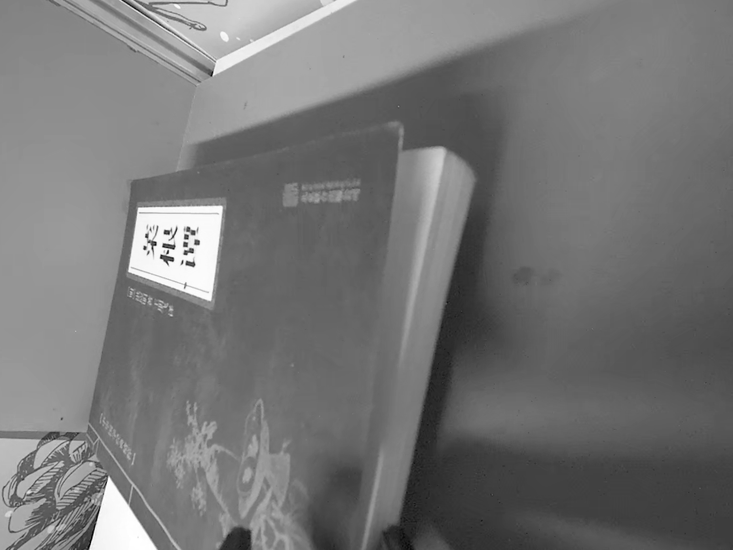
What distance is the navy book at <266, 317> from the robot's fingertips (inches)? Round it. roughly 2 inches
